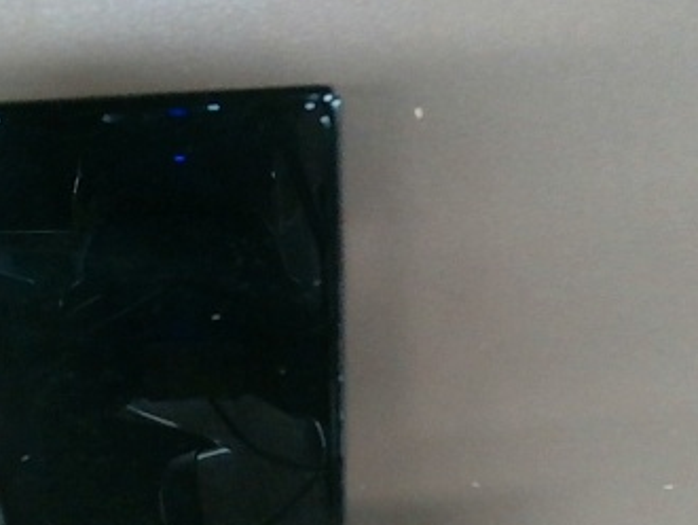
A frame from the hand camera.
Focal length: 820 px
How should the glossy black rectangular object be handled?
Gently, without scratching its surface
Straight-line distance, the spot at x=267, y=13 to the spot at x=157, y=443? Round it.
0.08 meters
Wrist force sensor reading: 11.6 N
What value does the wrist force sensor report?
The wrist force sensor reports 11.6 N.
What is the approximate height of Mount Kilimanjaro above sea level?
About 5,895 metres
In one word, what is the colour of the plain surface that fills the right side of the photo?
Grey
What depth would a depth sensor at the camera report for the spot at x=157, y=443? Round it.
0.15 meters
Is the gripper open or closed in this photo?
The gripper is not visible in the photo, so its state cannot be determined.
